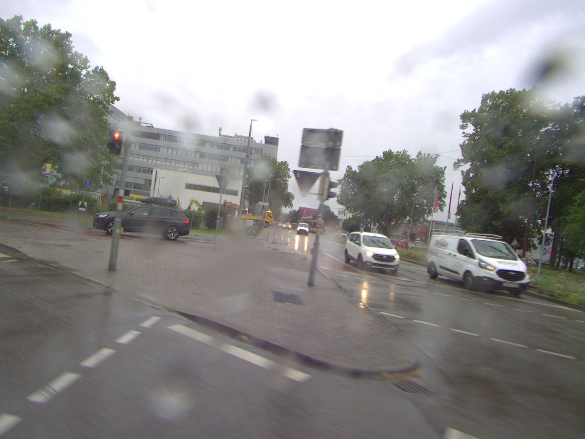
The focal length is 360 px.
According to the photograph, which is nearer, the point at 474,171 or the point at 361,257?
the point at 361,257

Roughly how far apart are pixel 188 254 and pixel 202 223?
56.5 feet

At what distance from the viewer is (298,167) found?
34.8ft

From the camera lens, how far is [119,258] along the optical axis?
396 inches

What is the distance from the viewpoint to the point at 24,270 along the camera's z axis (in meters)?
7.07

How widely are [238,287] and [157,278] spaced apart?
185cm

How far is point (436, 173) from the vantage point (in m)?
80.5

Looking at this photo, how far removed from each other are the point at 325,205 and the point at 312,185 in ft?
2.28

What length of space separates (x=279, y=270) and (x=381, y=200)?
222ft

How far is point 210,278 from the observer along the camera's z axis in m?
8.94

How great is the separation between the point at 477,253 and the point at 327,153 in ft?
23.9

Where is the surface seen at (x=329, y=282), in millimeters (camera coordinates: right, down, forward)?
(1154, 1887, 11177)

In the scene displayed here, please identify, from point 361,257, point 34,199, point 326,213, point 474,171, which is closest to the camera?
point 326,213

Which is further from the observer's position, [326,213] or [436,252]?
[436,252]

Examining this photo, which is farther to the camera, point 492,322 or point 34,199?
point 34,199

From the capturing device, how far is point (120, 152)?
26.3 ft

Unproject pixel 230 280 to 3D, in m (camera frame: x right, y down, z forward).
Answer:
(-1.57, 1.48, 9.04)

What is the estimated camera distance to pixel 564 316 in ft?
33.6

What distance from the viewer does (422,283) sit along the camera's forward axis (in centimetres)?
1380

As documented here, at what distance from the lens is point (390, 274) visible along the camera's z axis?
15.8 m

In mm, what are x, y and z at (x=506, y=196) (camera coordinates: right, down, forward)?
(27095, -2775, 46645)

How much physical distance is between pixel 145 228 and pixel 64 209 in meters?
16.7

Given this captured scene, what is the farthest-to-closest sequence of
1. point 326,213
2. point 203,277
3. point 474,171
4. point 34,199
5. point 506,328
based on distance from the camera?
point 474,171
point 34,199
point 326,213
point 203,277
point 506,328
